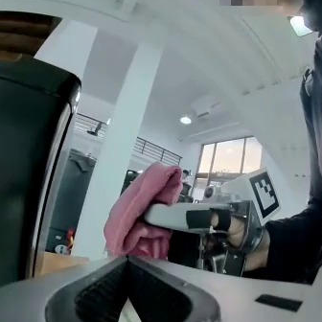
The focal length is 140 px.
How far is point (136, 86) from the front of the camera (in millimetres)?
1128

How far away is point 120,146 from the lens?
1.012m

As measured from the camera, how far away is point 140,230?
0.457 feet

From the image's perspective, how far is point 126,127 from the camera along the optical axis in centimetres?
105.1

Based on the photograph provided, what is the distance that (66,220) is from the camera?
109.1cm

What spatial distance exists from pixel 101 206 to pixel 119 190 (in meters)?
0.176

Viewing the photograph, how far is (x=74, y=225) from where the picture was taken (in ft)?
3.675

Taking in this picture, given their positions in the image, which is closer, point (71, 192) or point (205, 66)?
point (71, 192)

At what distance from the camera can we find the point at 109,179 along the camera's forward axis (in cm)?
95.2

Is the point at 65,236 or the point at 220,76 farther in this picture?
the point at 220,76

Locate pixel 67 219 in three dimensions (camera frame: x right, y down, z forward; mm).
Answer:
(-869, 538, 1100)

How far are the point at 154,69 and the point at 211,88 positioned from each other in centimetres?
101.2

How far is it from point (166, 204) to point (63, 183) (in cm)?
135.2

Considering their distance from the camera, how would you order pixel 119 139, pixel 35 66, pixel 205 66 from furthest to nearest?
pixel 205 66 → pixel 119 139 → pixel 35 66

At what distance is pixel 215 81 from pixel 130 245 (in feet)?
7.006

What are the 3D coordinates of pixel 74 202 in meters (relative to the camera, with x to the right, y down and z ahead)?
(-0.812, 0.384, 1.164)

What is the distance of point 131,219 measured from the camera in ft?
0.448
